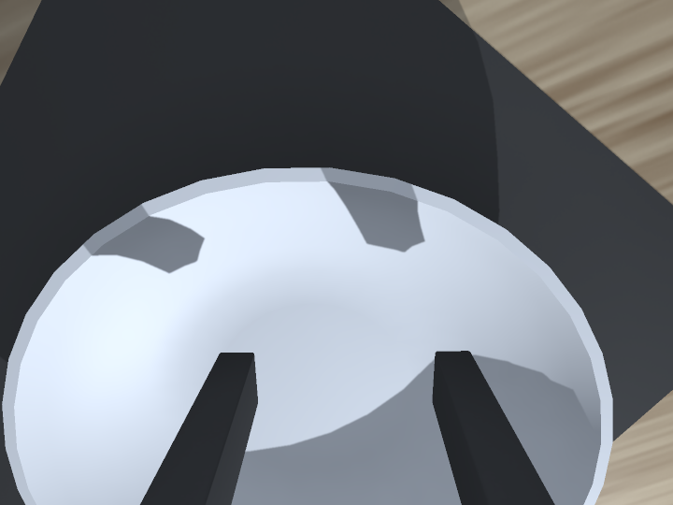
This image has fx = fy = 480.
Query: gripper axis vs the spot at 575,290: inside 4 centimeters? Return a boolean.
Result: false
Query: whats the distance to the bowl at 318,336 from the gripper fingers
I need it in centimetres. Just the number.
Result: 2.9
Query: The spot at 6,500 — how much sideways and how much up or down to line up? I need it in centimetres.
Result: 12.7 to the left, 7.6 down
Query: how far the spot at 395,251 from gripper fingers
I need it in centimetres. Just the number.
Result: 3.7
